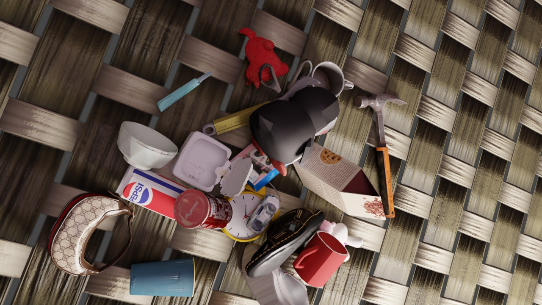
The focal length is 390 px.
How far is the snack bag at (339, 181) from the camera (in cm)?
83.2
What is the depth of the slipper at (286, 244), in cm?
81.9
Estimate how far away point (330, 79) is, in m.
0.868
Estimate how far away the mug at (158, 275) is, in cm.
77.9
